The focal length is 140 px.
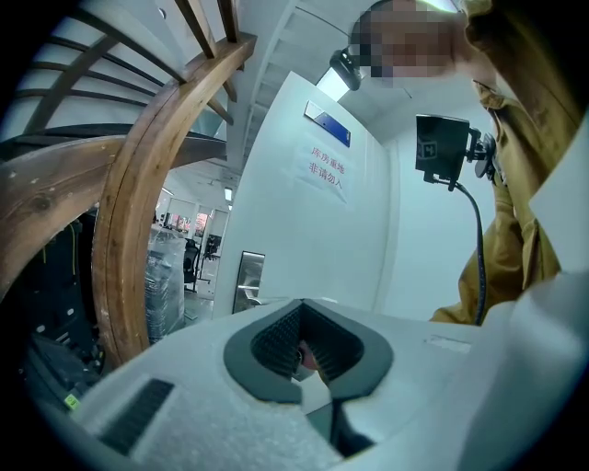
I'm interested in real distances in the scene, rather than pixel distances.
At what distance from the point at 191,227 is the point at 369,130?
447.4 centimetres

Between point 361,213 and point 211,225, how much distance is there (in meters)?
4.16

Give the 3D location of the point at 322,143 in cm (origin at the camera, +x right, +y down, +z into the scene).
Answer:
(11.4, -39.9, 53.5)

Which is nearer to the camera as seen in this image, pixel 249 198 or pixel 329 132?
pixel 249 198

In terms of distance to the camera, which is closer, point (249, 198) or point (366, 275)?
point (249, 198)

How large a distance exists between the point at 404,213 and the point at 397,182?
241 millimetres

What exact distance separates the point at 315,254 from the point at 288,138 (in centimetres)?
44.9

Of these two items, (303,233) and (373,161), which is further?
(373,161)

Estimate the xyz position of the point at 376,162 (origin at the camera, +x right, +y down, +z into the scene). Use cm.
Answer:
(51.4, -46.1, 75.6)

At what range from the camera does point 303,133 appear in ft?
1.59

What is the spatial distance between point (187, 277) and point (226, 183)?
234.2cm

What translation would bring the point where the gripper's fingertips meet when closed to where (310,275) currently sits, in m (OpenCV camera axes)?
(0.046, 0.102, 0.400)

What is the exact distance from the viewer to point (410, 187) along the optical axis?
718 millimetres

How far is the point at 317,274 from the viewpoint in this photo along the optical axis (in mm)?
527

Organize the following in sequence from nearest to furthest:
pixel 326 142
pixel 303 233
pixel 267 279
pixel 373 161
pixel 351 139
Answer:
pixel 267 279
pixel 303 233
pixel 326 142
pixel 351 139
pixel 373 161

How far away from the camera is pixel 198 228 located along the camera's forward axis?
3555mm

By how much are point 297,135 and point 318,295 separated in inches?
25.26

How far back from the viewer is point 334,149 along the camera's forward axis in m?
0.57

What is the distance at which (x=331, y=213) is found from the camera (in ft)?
1.83

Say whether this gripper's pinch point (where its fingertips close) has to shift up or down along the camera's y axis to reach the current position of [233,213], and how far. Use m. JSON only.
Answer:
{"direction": "up", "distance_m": 0.113}

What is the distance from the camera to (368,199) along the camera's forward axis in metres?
0.69

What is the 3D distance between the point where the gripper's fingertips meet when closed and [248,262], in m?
0.32

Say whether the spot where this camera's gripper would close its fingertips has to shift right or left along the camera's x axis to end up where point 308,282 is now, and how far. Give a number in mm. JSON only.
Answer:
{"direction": "right", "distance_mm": 39}

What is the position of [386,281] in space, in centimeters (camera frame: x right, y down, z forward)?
(55.9, 29.1, 75.5)

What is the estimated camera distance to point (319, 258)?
20.86 inches

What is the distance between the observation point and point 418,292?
1.883 ft

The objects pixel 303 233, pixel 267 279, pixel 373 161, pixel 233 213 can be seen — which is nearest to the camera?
pixel 233 213
